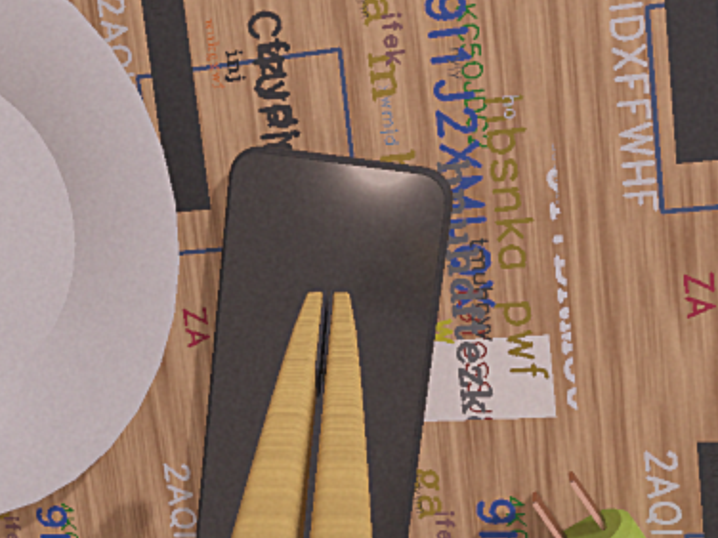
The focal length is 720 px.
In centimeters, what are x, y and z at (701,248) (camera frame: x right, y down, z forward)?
(9.8, -0.7, 20.3)

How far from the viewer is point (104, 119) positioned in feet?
0.72

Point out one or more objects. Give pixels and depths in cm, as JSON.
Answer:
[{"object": "phone", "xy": [260, 294], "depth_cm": 22.6}]

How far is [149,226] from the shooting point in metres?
0.22

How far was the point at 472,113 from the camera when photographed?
0.21m

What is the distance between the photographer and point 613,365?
21.5cm

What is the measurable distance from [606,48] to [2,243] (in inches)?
8.00

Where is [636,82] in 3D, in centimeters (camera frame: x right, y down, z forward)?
(7.9, -5.4, 19.8)

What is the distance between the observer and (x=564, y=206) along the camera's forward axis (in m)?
0.21

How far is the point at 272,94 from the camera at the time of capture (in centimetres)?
22.1

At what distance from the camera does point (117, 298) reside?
0.764ft

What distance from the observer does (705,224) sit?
0.662 ft
